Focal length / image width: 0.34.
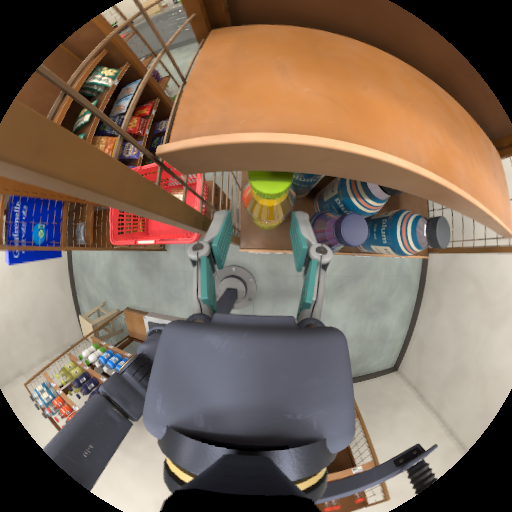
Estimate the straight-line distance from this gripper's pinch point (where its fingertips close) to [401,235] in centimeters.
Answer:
21.4

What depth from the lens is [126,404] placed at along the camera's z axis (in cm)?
15.4

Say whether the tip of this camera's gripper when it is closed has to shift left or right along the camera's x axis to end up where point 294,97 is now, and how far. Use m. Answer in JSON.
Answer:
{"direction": "right", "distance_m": 0.018}

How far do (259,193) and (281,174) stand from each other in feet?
0.081

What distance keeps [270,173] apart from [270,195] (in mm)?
19

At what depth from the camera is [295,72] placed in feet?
0.214

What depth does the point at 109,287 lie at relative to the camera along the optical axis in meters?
1.468

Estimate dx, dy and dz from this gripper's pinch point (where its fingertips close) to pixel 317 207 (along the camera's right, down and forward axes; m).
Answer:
(0.119, -0.078, 0.189)

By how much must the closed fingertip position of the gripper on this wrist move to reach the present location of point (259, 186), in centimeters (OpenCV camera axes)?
(-0.1, -3.7, -0.3)

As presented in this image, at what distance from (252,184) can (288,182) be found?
2.9 cm

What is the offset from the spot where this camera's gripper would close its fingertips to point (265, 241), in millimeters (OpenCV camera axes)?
(16, -12, 236)

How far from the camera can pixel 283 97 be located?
69 millimetres

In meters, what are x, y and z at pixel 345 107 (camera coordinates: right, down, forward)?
(0.053, -0.089, 0.067)

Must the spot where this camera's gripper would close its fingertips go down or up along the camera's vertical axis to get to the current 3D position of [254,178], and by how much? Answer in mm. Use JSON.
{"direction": "up", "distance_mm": 44}

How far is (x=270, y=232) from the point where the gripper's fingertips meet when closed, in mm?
237

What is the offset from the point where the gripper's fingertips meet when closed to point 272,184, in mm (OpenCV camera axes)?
(9, -38, -4)

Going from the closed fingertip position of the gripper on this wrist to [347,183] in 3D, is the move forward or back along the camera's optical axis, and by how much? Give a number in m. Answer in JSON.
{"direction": "forward", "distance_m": 0.058}

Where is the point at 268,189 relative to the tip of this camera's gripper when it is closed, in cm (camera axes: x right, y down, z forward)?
(0.6, -3.4, -0.3)

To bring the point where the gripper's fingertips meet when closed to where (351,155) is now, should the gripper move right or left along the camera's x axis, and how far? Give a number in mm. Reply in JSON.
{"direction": "right", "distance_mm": 42}

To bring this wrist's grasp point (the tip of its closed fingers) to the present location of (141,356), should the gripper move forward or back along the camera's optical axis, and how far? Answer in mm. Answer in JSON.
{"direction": "forward", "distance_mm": 115}
